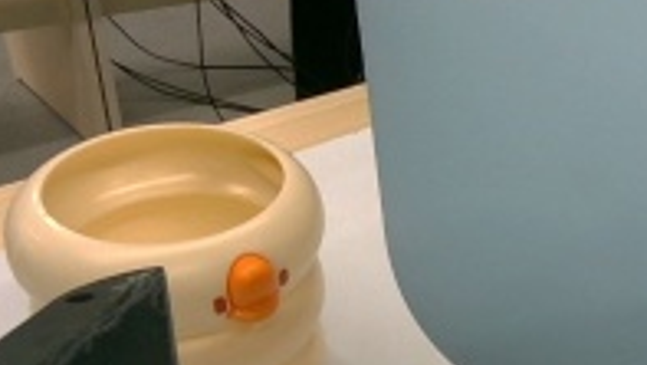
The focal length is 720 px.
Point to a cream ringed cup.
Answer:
(172,281)

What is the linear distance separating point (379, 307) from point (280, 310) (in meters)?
0.11

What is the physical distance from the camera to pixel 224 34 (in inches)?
95.44

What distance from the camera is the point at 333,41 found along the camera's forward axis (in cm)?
163.0

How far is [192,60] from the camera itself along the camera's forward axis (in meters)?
2.34

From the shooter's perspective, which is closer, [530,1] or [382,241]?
[530,1]

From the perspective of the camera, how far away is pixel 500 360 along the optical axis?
11.4 centimetres

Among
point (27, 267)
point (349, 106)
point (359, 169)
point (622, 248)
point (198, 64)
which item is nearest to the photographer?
point (622, 248)

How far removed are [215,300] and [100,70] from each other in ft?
5.43

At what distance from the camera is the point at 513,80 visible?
0.11 m

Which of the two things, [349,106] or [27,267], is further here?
[349,106]

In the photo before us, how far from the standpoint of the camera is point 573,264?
10.5cm

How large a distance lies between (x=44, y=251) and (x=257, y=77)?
2068 millimetres

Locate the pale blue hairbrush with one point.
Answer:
(582,175)

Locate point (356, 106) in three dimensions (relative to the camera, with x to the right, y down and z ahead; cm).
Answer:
(2.9, -6.2, 60.2)

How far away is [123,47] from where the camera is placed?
239.4 centimetres

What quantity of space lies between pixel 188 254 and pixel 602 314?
14.9cm

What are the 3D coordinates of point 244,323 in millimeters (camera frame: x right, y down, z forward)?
(-24, 46, 236)

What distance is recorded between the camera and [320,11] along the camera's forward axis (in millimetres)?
1606
